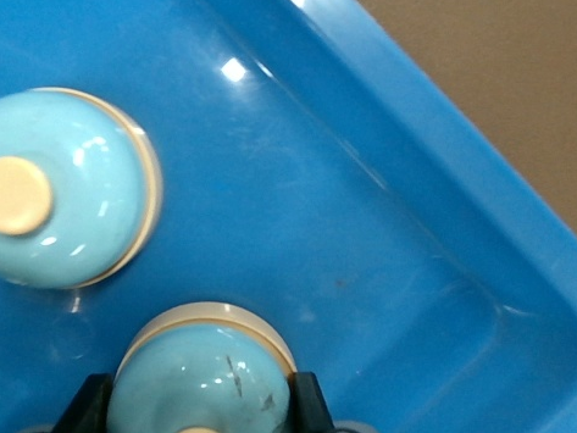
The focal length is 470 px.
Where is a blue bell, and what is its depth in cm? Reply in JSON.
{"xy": [200, 415], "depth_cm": 12.7}
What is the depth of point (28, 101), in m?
0.132
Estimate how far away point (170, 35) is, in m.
0.156
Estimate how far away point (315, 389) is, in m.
0.139
